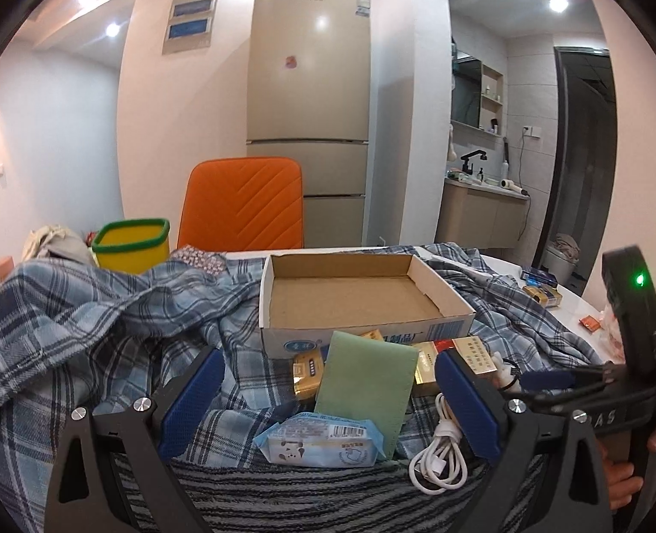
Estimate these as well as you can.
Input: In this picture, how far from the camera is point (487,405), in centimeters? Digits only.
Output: 6.3
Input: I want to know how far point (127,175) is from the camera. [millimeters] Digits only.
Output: 1268
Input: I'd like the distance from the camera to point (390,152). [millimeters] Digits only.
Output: 1388
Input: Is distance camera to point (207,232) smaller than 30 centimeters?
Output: no
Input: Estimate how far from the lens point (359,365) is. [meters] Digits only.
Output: 0.190
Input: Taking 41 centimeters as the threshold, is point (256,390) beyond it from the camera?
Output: no
